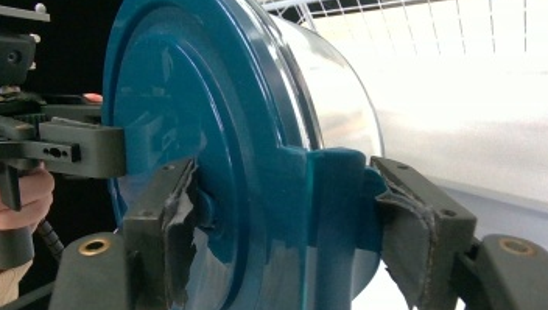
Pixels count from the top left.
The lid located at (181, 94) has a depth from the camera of 4.0 in.
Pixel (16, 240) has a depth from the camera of 8.5 in.
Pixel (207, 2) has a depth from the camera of 3.4 in.
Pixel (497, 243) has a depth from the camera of 2.6 in.
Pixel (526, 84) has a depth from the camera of 12.0 in.
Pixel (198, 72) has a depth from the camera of 3.7 in.
